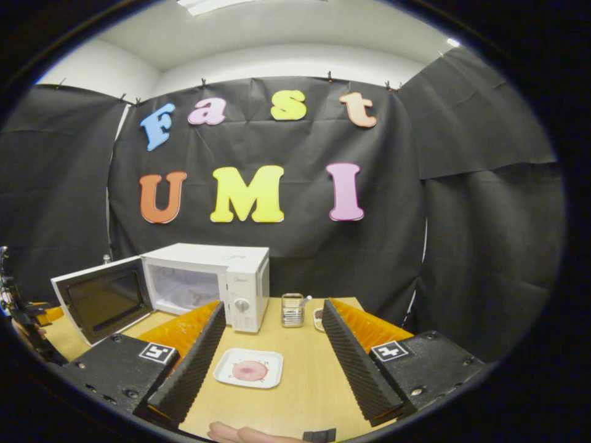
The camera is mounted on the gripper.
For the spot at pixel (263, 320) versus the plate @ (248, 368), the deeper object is the spot at pixel (263, 320).
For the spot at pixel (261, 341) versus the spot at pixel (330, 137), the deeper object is the spot at pixel (330, 137).
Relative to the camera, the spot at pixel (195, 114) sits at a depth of 86.2 centimeters.
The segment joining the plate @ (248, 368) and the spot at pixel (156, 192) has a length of 100.0 centimeters.
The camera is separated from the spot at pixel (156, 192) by 84.8 centimeters.
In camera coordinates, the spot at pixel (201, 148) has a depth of 87.2 centimeters.
